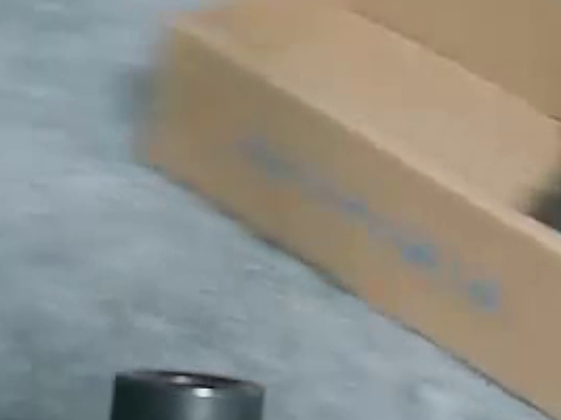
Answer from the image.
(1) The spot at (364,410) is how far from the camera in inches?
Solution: 9.9 inches.
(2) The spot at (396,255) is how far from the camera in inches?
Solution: 10.5 inches.
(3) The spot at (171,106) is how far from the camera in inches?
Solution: 11.2 inches.
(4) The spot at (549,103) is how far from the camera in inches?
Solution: 15.2 inches.
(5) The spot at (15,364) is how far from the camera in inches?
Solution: 9.1 inches.
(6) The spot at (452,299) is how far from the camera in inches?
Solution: 10.4 inches.
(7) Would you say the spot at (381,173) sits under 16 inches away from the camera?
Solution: Yep.
